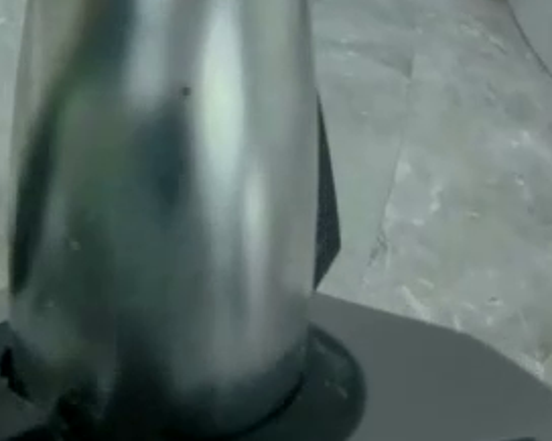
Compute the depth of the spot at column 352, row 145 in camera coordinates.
48.9 centimetres
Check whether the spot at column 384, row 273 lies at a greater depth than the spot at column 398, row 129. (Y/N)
N
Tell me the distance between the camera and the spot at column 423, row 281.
43.8 centimetres
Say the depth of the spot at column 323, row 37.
59.2 centimetres
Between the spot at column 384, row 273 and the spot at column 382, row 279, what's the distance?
0.9 centimetres
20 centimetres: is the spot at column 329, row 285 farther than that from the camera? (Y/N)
Y
